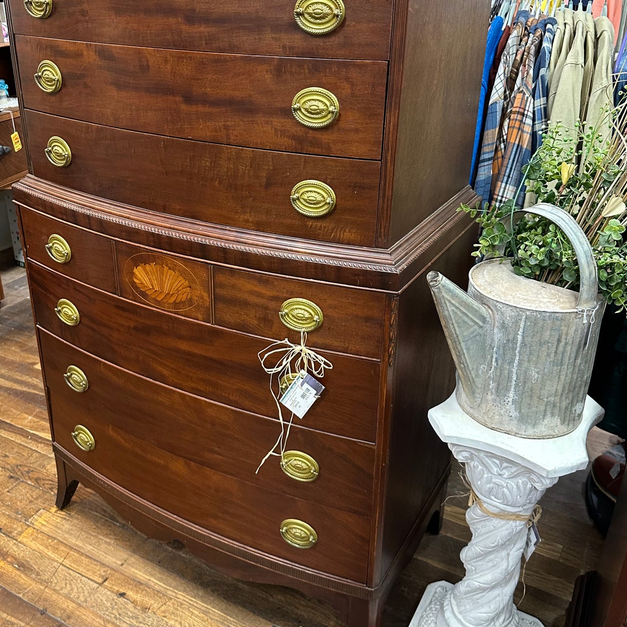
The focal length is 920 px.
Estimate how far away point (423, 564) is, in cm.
231.5
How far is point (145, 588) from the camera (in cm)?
225.4
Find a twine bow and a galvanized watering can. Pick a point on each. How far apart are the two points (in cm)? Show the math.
Twine bow: pixel (291, 367), depth ≈ 178.2 cm
Galvanized watering can: pixel (524, 340), depth ≈ 161.9 cm
Offset across the image ≈ 41.1 cm
Depth offset = 178.2 - 161.9 = 16.3 cm
Total distance = √(offset across the image² + depth offset²) = √(41.1² + 16.3²) = 44.2 cm
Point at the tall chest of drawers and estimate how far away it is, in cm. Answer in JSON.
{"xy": [252, 234], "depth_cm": 173.2}
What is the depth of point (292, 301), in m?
1.712
